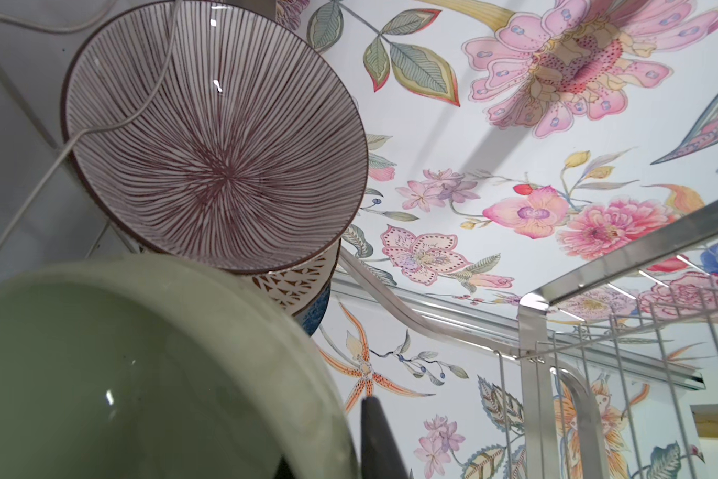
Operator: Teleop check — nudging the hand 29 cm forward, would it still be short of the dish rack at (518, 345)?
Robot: no
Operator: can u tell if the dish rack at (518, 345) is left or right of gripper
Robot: right
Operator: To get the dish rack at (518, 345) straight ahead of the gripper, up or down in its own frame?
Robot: down
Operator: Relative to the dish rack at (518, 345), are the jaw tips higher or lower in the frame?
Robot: lower
